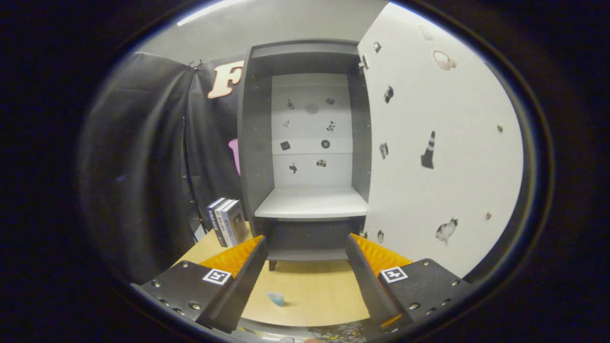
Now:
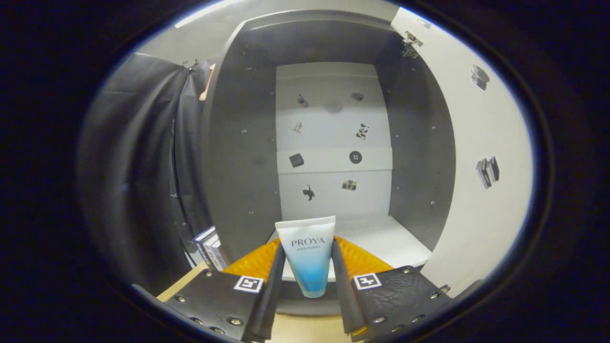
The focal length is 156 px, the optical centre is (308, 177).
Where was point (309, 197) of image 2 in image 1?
[293, 171]
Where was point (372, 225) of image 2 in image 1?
[337, 190]
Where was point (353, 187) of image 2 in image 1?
[324, 165]
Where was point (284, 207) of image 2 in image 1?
[276, 178]
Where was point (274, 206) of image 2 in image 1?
[269, 176]
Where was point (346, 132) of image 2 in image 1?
[319, 126]
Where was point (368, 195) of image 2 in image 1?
[335, 170]
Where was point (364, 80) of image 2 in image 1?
[337, 88]
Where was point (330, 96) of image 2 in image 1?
[310, 101]
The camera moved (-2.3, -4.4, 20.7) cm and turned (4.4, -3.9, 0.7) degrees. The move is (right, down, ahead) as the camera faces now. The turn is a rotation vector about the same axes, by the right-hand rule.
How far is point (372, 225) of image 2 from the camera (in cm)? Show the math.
In image 1: (337, 190)
Lens distortion: too large to triangulate
Depth by eye ≈ 38.6 cm
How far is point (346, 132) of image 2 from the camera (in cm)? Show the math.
In image 1: (319, 126)
Lens distortion: too large to triangulate
Depth by eye ≈ 43.1 cm
